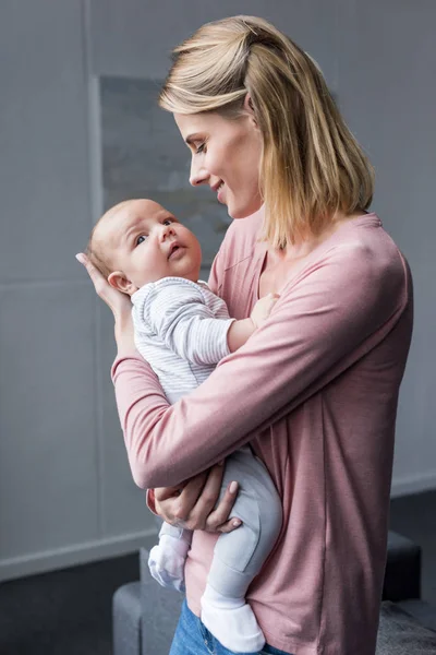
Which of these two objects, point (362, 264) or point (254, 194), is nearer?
point (362, 264)

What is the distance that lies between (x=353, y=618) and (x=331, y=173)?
71cm

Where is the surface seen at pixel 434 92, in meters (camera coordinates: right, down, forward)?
(1.38, -1.50, 4.94)

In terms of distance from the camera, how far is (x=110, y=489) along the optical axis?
13.7ft

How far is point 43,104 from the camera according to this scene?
3701mm

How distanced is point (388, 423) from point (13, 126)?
2947 mm

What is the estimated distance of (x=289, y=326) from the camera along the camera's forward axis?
3.64 ft

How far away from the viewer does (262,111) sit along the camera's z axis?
3.98ft

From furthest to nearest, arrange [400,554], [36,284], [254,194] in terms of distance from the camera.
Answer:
[36,284] > [400,554] > [254,194]

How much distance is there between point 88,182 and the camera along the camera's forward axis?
12.7 feet

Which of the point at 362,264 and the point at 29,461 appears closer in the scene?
the point at 362,264

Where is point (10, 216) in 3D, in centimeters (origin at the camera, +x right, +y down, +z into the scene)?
(-99, -53, 370)

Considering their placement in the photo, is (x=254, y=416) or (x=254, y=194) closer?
(x=254, y=416)

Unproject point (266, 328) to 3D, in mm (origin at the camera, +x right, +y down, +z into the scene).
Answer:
(71, 1, 1131)

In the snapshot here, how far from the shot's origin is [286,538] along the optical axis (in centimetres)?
121

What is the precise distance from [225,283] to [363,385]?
47 centimetres

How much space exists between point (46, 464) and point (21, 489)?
0.57ft

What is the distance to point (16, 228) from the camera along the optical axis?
3.72 m

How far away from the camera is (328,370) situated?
3.72 ft

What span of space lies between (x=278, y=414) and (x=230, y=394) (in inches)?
3.1

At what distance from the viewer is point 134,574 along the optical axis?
402cm

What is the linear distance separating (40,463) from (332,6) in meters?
3.03

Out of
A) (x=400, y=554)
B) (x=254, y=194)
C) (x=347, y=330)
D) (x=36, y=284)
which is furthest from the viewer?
(x=36, y=284)
